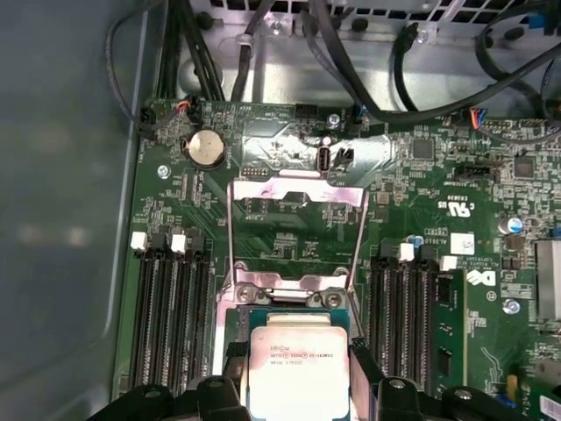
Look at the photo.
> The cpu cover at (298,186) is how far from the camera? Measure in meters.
0.148 meters
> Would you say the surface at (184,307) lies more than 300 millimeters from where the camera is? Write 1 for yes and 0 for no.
0
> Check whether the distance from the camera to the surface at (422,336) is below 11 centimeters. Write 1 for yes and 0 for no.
0
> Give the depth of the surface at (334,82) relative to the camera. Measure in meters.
0.218 meters
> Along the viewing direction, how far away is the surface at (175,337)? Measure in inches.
7.2 inches
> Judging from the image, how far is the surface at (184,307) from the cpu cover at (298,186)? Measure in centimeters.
9.2 centimeters
